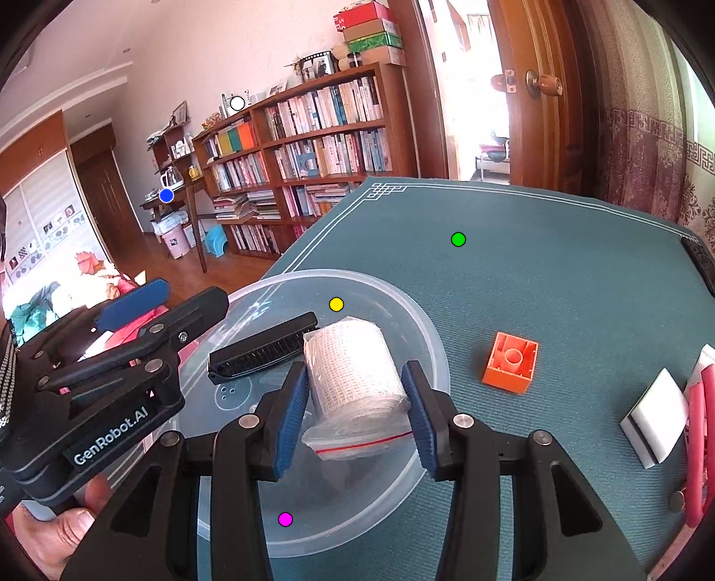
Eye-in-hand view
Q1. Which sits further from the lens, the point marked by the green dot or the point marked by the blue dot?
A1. point marked by the blue dot

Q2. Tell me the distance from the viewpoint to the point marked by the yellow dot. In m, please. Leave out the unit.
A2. 0.234

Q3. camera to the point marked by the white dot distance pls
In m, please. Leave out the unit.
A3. 1.419

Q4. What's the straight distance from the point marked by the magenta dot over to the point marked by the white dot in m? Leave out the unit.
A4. 2.102

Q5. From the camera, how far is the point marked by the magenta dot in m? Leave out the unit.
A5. 0.118

